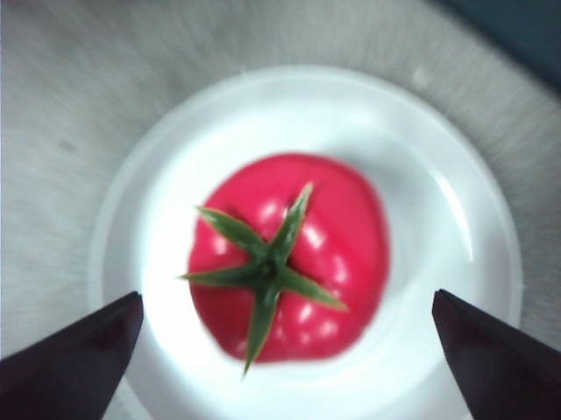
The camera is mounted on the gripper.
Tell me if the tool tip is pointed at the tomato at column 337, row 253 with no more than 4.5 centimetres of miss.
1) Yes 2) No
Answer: 1
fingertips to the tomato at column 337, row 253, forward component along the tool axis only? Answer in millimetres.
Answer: 10 millimetres.
